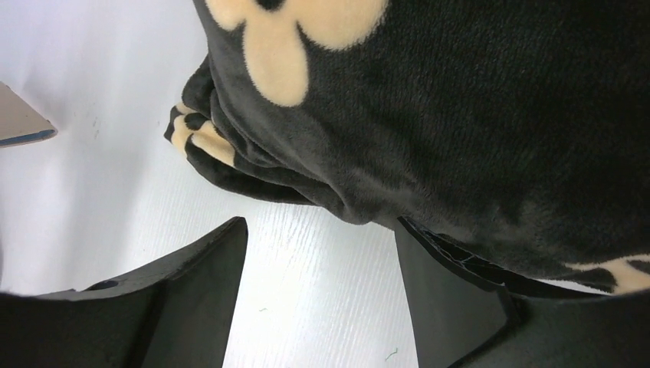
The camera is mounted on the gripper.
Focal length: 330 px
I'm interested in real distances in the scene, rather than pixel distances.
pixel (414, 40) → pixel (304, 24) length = 4.5 cm.
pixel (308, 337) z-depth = 33.5 cm.
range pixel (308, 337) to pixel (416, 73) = 29.3 cm.
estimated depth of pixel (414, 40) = 11.5 cm.
